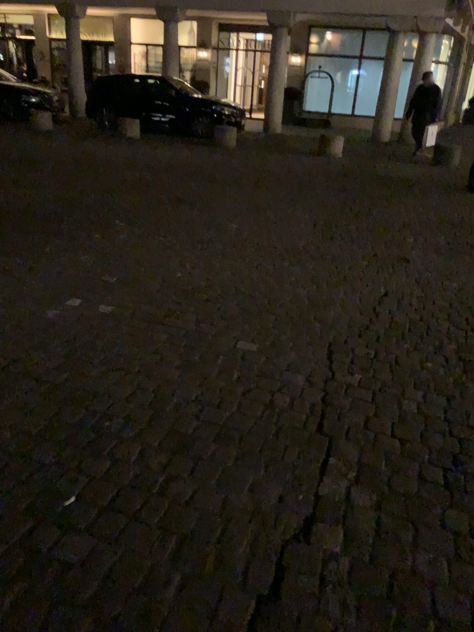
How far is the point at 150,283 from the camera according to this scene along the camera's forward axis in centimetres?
336

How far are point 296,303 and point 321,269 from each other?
2.48 ft

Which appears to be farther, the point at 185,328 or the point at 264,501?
the point at 185,328

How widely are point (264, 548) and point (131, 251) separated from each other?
111 inches

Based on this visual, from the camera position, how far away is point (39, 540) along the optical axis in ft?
4.80

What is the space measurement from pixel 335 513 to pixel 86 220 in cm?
371

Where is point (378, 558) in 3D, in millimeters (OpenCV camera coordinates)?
(405, 711, 1499)

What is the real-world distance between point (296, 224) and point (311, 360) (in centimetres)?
265

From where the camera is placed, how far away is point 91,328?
8.86 ft

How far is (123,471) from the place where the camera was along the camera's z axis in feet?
5.72

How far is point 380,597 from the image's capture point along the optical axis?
1380 millimetres

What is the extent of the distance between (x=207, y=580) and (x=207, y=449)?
54 cm

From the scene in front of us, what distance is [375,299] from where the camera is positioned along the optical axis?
3414 mm

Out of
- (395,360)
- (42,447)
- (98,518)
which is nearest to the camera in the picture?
(98,518)

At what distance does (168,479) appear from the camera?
1.73 meters

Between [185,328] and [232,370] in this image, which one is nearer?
[232,370]

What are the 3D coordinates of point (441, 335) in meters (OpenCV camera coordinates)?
(1.16, 0.15, 2.95)

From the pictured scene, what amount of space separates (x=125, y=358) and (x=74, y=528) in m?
1.02

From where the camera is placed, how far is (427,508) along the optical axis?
169cm

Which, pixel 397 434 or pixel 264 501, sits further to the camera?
pixel 397 434

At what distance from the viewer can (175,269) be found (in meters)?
3.65

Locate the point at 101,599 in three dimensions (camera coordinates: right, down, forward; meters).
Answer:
(-0.34, 0.73, 1.31)

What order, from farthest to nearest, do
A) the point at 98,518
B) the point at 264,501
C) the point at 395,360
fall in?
the point at 395,360, the point at 264,501, the point at 98,518
